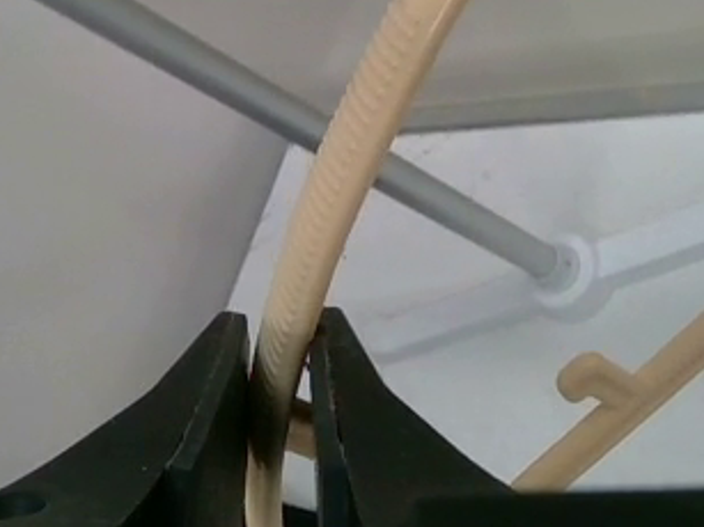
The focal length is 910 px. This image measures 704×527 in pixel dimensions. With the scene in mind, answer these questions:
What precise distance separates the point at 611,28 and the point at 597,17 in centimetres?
1.4

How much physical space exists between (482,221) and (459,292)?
159 millimetres

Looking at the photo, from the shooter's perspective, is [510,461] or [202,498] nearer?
[202,498]

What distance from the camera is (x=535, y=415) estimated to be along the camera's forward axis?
0.634m

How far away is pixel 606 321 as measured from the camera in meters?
0.627

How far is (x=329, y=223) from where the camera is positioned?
0.120 m

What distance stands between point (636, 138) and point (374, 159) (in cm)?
59.9

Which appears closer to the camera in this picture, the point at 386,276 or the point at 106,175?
the point at 386,276

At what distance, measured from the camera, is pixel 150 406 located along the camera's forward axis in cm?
10.2

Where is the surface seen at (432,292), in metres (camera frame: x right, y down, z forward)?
(0.065, 0.023, 0.746)

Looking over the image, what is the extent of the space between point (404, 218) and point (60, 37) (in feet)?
1.278

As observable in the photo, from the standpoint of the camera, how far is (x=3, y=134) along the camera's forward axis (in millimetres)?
852

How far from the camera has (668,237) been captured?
60.1cm

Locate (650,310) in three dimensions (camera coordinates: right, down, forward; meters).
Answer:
(0.196, 0.030, 0.607)

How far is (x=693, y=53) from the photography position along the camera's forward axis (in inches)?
24.20

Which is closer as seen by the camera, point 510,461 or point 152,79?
point 510,461

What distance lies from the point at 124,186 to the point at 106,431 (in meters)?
0.880

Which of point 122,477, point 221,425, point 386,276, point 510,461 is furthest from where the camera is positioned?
point 386,276

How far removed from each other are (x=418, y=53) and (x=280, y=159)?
3.004 ft

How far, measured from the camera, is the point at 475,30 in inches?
27.22

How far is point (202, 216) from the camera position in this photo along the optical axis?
1.007 meters

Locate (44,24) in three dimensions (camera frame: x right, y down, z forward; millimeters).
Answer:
(-303, -236, 867)

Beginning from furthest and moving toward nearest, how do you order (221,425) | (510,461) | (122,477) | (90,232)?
1. (90,232)
2. (510,461)
3. (221,425)
4. (122,477)
